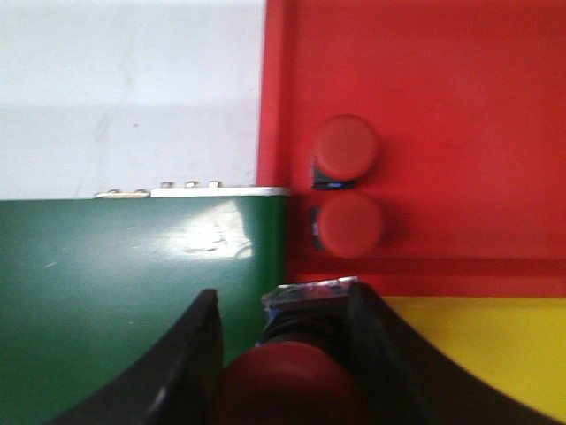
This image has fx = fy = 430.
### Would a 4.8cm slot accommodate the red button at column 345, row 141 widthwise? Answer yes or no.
Yes.

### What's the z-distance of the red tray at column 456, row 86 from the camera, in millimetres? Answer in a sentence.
From where the picture was taken, the red tray at column 456, row 86 is about 323mm away.

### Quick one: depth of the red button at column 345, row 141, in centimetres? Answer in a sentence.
The red button at column 345, row 141 sits 24.5cm from the camera.

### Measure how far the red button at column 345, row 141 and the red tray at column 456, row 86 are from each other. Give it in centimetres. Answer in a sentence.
From the red button at column 345, row 141 to the red tray at column 456, row 86 it is 13.3cm.

